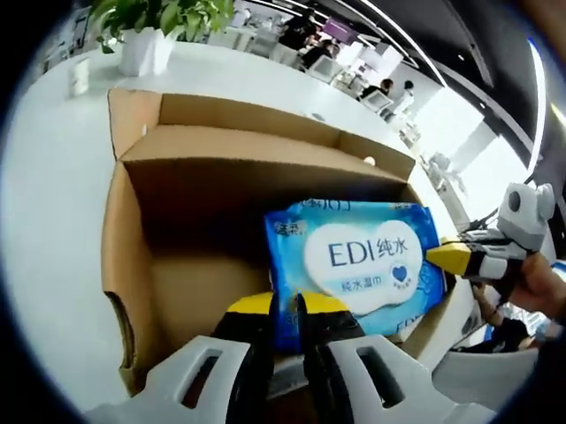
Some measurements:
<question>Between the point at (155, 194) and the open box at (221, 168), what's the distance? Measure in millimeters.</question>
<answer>My estimate is 44 millimeters.</answer>
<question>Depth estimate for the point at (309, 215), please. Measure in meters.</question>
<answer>Roughly 0.134 meters from the viewpoint.</answer>
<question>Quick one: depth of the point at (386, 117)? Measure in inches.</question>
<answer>About 120.7 inches.</answer>
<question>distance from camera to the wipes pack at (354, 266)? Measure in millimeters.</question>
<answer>121 millimeters, roughly.</answer>
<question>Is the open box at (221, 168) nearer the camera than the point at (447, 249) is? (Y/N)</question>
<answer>Y</answer>
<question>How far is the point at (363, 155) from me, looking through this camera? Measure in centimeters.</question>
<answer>About 27.8 centimeters from the camera.</answer>
